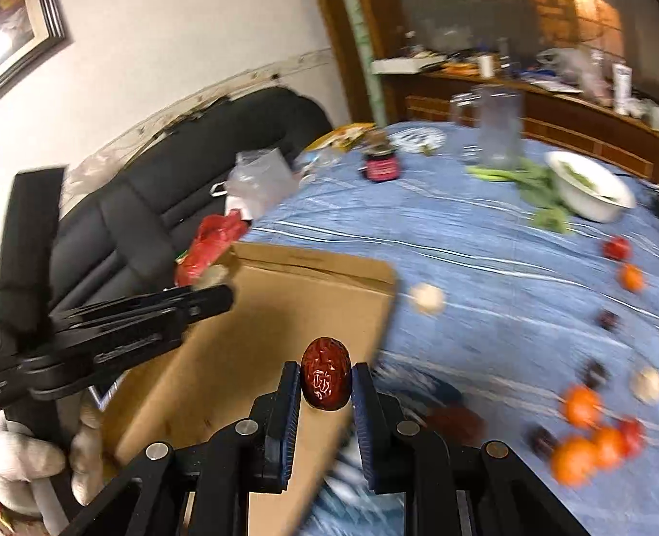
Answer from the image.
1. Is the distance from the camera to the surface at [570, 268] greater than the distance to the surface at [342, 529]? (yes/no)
yes
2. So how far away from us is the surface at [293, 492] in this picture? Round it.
Its depth is about 17 cm.
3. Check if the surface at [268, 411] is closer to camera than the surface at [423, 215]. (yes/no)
yes
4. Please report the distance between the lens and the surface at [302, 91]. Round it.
It's roughly 138 cm from the lens.
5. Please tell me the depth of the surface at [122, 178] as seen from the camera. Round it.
About 88 cm from the camera.
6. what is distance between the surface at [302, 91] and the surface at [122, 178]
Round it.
approx 100 cm
